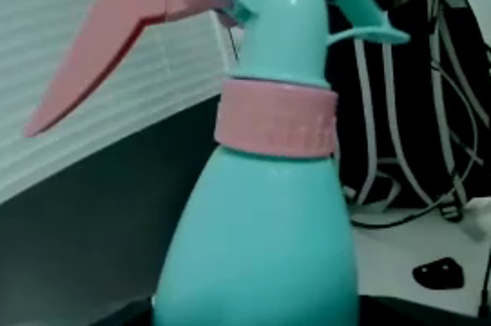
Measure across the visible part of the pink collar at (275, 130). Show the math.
Real span: about 1.6 cm
Edges: (272, 156), (283, 83)
Apparent span = sqrt((283 - 272)^2 + (156 - 83)^2) = 74 px
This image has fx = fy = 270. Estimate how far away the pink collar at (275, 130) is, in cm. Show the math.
Distance from the camera = focal length * real span / apparent span = 270 * 1.6 / 74 = 5.8 cm
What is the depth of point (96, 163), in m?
0.331
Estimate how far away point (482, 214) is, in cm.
38.5
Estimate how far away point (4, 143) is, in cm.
27.5
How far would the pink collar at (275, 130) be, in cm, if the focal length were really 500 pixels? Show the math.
Distance from the camera = focal length * real span / apparent span = 500 * 1.6 / 74 = 10.8 cm
